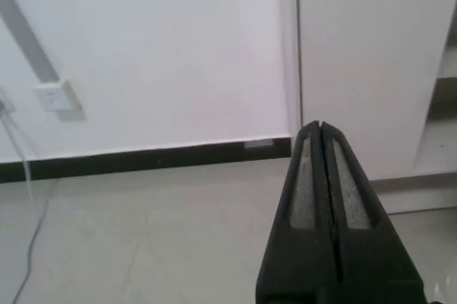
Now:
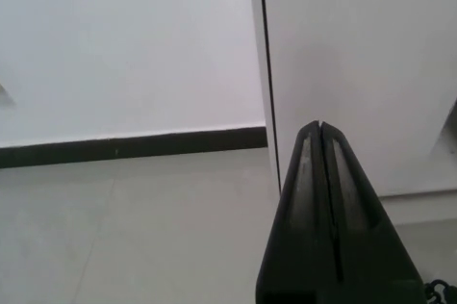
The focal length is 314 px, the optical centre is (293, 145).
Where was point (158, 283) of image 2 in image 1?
[201, 263]
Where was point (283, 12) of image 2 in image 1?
[316, 25]
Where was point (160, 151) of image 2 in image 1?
[198, 160]
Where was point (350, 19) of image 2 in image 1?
[358, 30]
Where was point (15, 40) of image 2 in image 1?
[100, 67]
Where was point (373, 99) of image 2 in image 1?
[376, 89]
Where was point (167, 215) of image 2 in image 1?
[206, 210]
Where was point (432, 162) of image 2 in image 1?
[426, 154]
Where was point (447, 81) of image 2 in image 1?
[427, 74]
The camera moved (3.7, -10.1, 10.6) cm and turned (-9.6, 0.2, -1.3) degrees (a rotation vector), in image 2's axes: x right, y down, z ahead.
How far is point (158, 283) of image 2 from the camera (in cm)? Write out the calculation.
In image 1: (201, 263)
Lens distortion: small
Corrected for the turn = (201, 263) rotated by (9.6, -0.2, 1.3) degrees = (202, 204)
Disparity in y = 204 - 283 = -79 px
Pixels from centre = 204 - 145 = 59 px
Depth = (focal length * move down - pixels from centre * move ahead) / disparity = (314 * (-10.1) - 59 * 10.6) / (-79) = (-3171.4 - 625.4) / (-79) = -3796.8 / (-79) = 48.1 cm
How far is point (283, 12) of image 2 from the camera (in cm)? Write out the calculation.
In image 1: (316, 25)
Lens distortion: small
Corrected for the turn = (316, 25) rotated by (9.6, -0.2, 1.3) degrees = (320, -39)
Disparity in y = -39 - 12 = -51 px
Pixels from centre = -39 - 145 = -184 px
Depth = (focal length * move down - pixels from centre * move ahead) / disparity = (314 * (-10.1) - (-184) * 10.6) / (-51) = (-3171.4 - (-1950.4)) / (-51) = -1221 / (-51) = 23.9 cm
